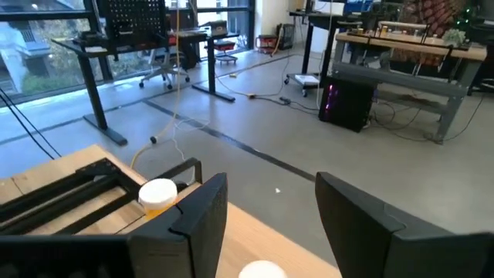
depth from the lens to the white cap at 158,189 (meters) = 0.18
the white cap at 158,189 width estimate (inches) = 1
